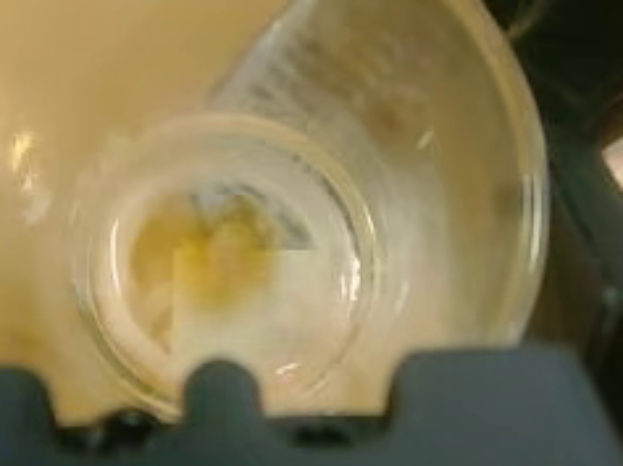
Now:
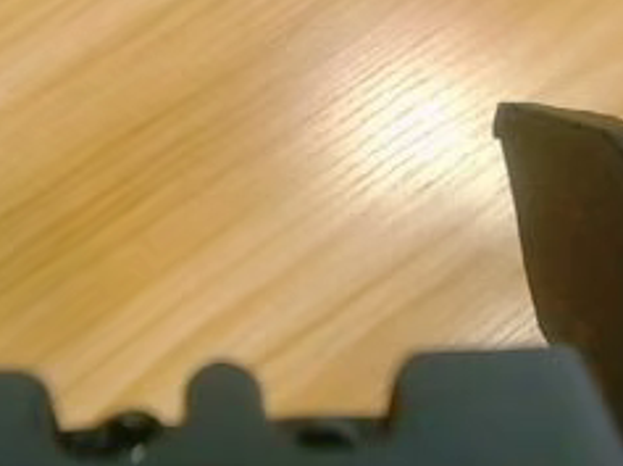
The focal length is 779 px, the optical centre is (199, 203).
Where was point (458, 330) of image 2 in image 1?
out of view
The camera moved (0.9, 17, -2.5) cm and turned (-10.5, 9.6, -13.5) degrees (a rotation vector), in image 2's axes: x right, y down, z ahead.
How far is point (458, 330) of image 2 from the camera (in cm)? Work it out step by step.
Match in image 1: out of view, so can't triangulate
Depth: about 26.3 cm
